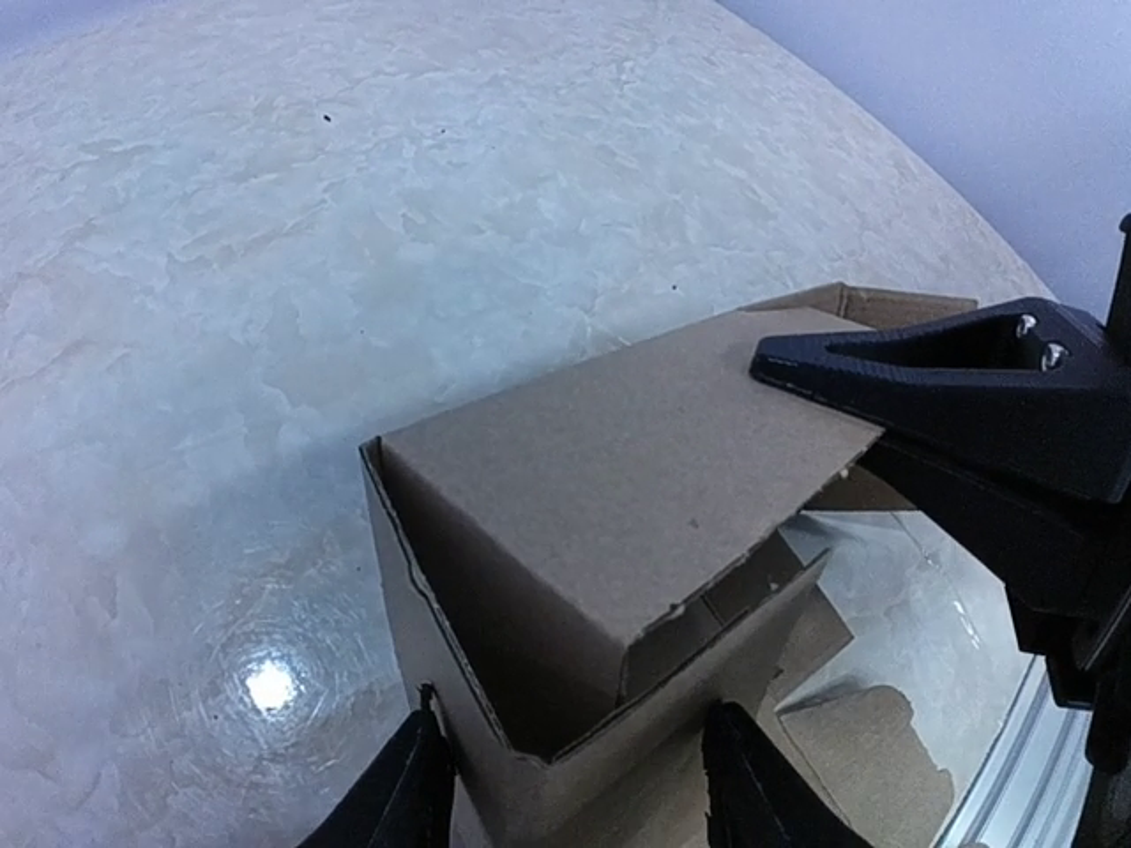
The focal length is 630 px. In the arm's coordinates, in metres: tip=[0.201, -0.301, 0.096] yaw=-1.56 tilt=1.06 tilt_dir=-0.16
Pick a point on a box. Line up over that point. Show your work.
Box: pixel (591, 575)
Where the gripper would land: (574, 733)
Gap right in the image ≈ -0.007 m (measured parallel to the ground, though from here the point appears right of the landing spot)
Gap up in the image ≈ 0.017 m
Image right, in the arm's axes = (cos(yaw), sin(yaw)) = (cos(-1.56), sin(-1.56)) = (0.011, -1.000)
Image up, in the arm's axes = (-sin(yaw), cos(yaw)) = (1.000, 0.011)
Move = gap right × image right + gap up × image up = -0.007 × (0.011, -1.000) + 0.017 × (1.000, 0.011) = (0.017, 0.007) m
New position = tip + move = (0.201, -0.301) + (0.017, 0.007) = (0.218, -0.294) m
Distance to move = √(0.017² + 0.007²) = 0.018 m
Already lined up (within 0.02 m)? 0.018 < 0.02, so yes
